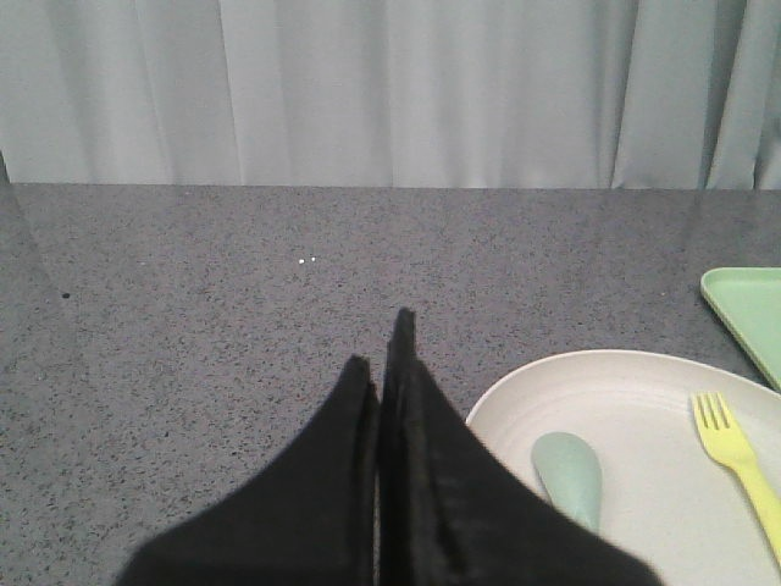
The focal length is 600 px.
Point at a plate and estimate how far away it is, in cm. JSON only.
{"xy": [676, 509], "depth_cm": 33.0}
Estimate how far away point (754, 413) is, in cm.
36.9
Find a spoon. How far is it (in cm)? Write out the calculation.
Pixel: (565, 460)
Opposite edges: (552, 432), (597, 529)
Size in pixels = √((597 − 552)² + (529 − 432)²) = 107 px
Physical size ≈ 5.7 cm
Depth = focal length × physical size / size in pixels = 600 × 5.7 / 107 = 32.0 cm
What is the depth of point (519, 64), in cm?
64.6
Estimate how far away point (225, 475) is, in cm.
35.1
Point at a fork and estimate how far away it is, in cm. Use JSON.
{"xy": [725, 442], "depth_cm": 35.9}
